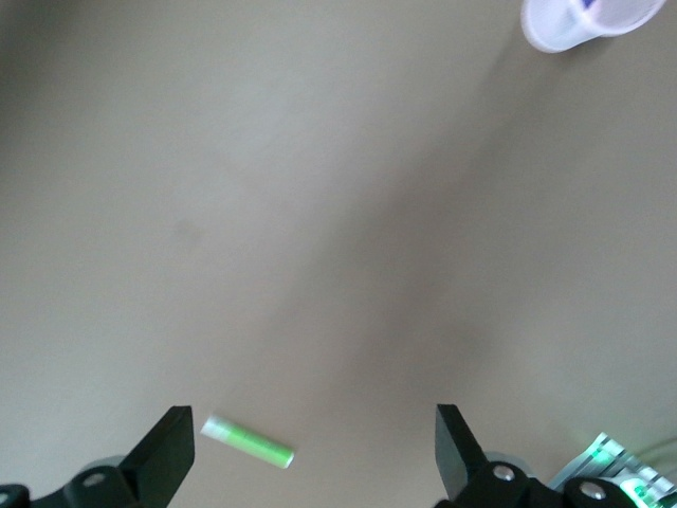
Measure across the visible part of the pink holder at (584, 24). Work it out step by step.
Real span ≈ 11.4 cm
Opposite edges: (522, 26), (641, 26)
Span in pixels = 641 − 522 = 119 px
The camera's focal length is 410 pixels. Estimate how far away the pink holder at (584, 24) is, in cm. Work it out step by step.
Distance from the camera = focal length × real span / span in pixels = 410 × 11.4 / 119 = 39.3 cm
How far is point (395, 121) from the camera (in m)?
0.467
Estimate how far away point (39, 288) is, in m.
0.500
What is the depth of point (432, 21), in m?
0.441
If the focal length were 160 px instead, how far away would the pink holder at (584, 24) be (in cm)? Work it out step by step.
Distance from the camera = focal length × real span / span in pixels = 160 × 11.4 / 119 = 15.3 cm
